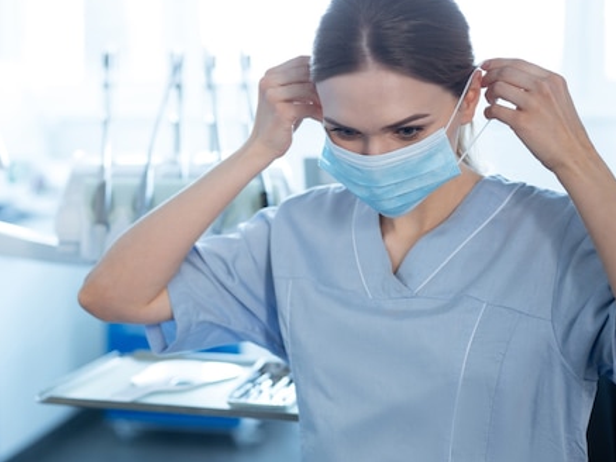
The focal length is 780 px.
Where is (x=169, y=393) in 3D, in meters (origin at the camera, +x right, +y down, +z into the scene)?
(-0.23, 0.27, 1.28)

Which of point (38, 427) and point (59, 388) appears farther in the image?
point (38, 427)

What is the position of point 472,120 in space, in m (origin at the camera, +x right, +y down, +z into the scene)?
(0.23, -0.15, 1.07)

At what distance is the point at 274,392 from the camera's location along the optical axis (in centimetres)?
127

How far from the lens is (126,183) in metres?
1.49

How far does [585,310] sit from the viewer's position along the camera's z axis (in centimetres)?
87

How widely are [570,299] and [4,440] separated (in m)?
2.03

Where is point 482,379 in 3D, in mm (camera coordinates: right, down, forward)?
(209, 178, 930)

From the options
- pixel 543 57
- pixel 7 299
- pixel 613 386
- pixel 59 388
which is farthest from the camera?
pixel 7 299

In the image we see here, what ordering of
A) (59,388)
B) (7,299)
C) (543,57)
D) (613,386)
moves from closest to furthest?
(613,386), (59,388), (543,57), (7,299)

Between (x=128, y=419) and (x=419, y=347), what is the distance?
1916 mm

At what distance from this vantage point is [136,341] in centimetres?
259

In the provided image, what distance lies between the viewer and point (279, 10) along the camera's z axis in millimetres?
2209

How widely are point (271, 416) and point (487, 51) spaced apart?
1.25m

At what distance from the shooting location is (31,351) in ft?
8.31

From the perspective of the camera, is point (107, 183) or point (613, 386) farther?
point (107, 183)

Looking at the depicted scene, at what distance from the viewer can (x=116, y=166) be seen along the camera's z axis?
1.52m

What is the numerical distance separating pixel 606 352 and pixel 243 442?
199 centimetres

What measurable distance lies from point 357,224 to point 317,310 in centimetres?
13

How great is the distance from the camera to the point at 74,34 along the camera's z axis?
8.40 feet

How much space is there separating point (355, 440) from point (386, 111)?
41cm

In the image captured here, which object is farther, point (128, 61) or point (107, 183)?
point (128, 61)

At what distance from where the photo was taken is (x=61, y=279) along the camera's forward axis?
8.90 ft
